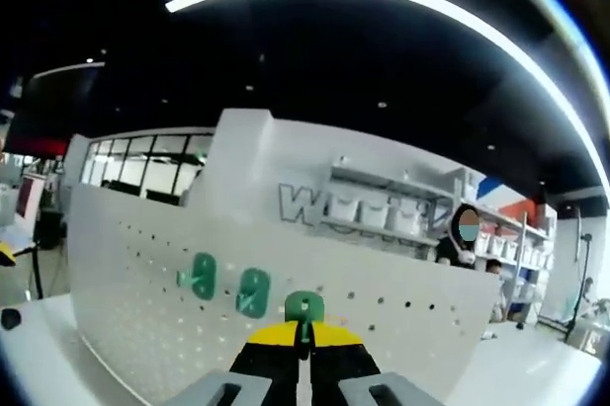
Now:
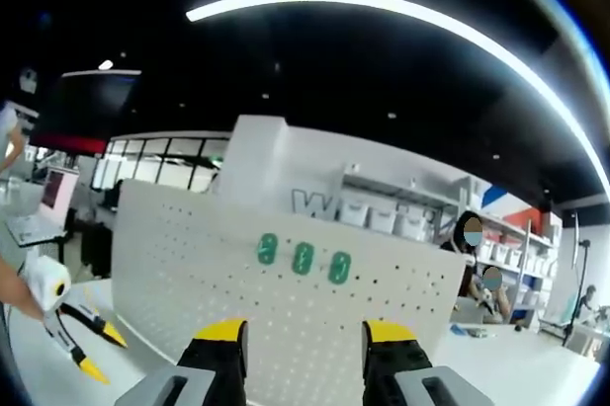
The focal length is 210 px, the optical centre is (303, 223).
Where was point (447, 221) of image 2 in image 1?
[441, 214]
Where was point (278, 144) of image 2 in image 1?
[263, 138]
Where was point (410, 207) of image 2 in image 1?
[403, 200]
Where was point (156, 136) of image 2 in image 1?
[141, 135]
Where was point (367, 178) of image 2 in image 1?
[356, 170]
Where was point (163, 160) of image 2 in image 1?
[149, 159]
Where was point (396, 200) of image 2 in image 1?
[388, 192]
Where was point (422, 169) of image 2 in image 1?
[415, 160]
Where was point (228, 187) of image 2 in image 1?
[211, 185]
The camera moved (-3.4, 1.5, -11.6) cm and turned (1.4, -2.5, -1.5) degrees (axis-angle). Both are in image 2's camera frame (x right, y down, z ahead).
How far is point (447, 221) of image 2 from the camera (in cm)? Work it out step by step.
Same point in image 1: (441, 214)
Lens distortion: too large to triangulate
Depth by eye ≈ 245.0 cm
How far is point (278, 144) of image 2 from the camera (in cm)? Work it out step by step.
Same point in image 1: (263, 138)
Lens distortion: too large to triangulate
Depth by eye ≈ 273.3 cm
